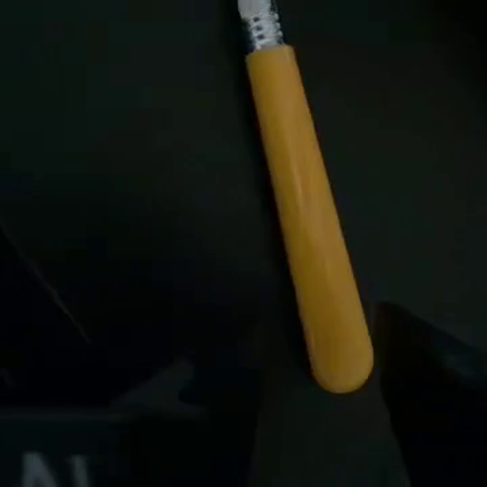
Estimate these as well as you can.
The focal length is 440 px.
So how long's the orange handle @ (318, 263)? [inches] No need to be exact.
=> 4 in.
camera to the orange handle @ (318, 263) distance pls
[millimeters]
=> 116 mm.
